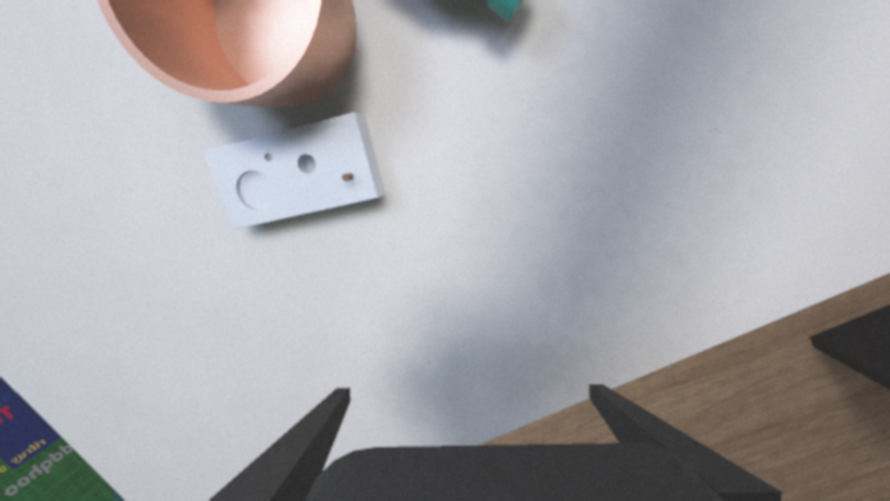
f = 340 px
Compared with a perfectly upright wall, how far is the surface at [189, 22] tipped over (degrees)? 7
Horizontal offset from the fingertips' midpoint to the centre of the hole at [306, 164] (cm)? 12
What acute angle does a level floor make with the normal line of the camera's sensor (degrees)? 74
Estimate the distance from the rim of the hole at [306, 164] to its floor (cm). 1
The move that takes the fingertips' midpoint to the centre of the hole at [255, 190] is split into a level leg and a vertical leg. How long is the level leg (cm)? 15
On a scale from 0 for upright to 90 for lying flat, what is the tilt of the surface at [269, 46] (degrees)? 90
